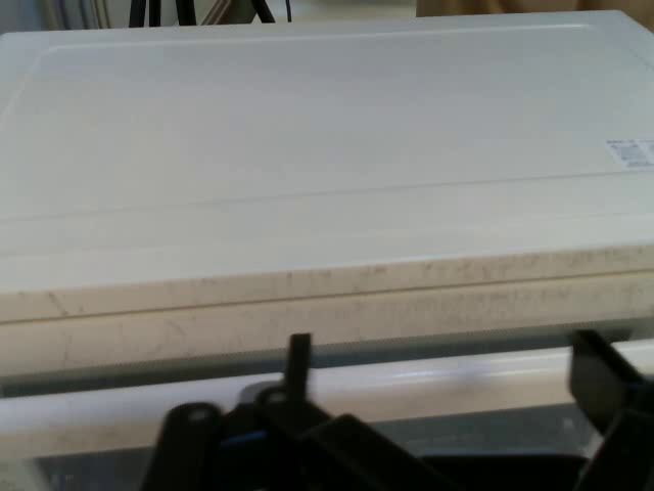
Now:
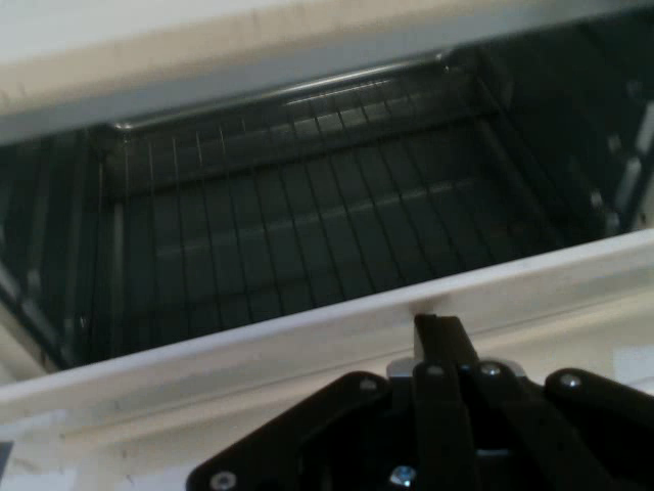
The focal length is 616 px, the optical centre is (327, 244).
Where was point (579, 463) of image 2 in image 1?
on the gripper
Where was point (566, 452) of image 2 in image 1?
on the gripper
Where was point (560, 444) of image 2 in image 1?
on the gripper
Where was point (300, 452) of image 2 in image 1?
on the gripper
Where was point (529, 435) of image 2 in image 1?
on the gripper
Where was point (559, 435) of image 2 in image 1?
on the gripper
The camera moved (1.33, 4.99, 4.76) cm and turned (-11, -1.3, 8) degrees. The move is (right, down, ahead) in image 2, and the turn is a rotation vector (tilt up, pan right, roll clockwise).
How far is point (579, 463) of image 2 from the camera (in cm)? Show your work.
In image 1: it moves with the camera, so can't triangulate
Estimated depth ~ 9.9 cm
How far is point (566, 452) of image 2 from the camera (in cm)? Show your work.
In image 1: it moves with the camera, so can't triangulate
Estimated depth ~ 10.1 cm
